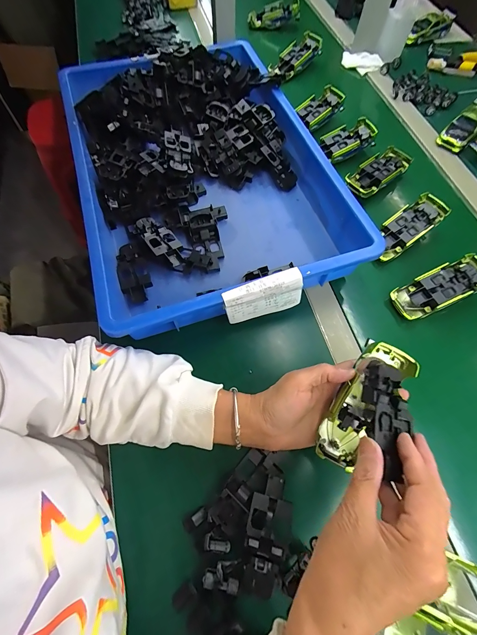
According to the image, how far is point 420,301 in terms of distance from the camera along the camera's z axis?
41.5 cm

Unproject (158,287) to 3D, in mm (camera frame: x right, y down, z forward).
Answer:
(-117, -45, 423)

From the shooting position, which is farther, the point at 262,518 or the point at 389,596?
the point at 262,518

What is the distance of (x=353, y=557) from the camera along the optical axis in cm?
19.0

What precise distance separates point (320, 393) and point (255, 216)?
1.023ft

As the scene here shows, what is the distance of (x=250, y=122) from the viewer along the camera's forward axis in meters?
0.497

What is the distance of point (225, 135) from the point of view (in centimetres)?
49.0

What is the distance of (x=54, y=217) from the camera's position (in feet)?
4.122

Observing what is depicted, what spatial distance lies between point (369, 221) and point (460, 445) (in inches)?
14.42

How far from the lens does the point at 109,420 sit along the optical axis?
11.67 inches

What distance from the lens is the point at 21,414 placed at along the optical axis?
0.752 feet

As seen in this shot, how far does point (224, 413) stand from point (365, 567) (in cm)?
16.2

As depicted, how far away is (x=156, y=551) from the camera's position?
0.306 m

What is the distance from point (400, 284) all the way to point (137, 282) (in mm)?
395

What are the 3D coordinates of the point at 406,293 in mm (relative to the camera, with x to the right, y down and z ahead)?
(255, -37, 437)

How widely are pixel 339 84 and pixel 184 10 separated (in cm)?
50.4

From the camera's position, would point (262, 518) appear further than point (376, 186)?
No

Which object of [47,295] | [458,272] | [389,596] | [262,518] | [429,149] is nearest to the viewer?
[389,596]

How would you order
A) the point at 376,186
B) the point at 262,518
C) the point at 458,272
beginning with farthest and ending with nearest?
the point at 376,186, the point at 458,272, the point at 262,518

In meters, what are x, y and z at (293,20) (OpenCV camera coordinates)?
(0.146, -0.783, 0.757)

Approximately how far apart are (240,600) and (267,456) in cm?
13.0

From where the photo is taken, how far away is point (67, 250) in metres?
1.326

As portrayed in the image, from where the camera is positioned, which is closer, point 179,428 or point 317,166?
point 179,428
